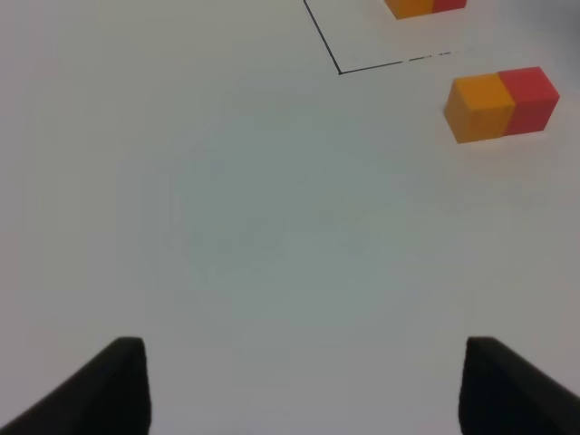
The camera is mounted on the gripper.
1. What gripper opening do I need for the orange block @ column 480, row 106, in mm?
57
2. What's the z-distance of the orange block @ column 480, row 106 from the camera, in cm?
43
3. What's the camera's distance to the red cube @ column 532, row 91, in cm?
44
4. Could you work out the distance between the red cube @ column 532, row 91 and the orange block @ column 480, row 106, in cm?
5
